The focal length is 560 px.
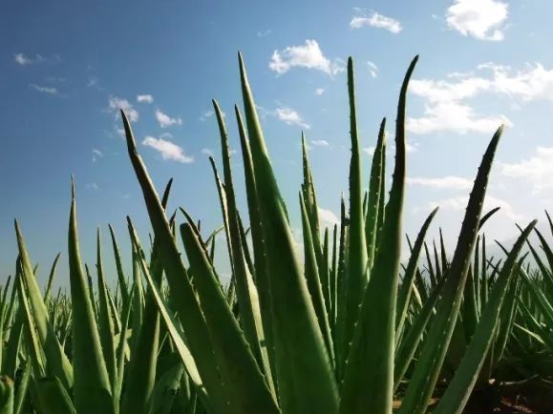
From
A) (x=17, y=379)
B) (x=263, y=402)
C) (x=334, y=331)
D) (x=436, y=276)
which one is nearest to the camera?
(x=263, y=402)

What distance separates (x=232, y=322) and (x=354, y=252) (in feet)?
1.06

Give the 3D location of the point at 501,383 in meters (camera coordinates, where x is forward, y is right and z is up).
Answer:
(2.55, 0.97, -0.78)

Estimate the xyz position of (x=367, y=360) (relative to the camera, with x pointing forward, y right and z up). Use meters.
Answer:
(0.79, 0.12, -0.22)

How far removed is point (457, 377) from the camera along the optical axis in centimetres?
93

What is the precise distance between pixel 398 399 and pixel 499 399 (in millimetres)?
616

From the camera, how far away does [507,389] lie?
269 centimetres

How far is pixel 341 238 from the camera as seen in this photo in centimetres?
124

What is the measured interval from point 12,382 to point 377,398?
1.08 m

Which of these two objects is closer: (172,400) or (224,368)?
(224,368)

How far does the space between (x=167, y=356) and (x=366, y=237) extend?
1.87ft

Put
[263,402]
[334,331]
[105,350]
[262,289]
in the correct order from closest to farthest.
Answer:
[263,402], [262,289], [334,331], [105,350]

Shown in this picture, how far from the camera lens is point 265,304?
0.85 meters

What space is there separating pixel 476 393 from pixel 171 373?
1708 millimetres

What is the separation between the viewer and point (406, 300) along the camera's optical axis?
37.7 inches

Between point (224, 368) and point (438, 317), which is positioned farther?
point (438, 317)

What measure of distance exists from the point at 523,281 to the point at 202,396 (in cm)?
316

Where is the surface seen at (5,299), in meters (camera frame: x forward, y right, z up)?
(1.64, -0.85, -0.29)

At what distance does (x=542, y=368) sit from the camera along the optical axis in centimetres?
286

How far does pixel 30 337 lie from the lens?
1.17 metres

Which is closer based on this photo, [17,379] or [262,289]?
[262,289]

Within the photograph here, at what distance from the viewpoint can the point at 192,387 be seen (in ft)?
4.03

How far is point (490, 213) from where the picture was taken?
1.15 metres
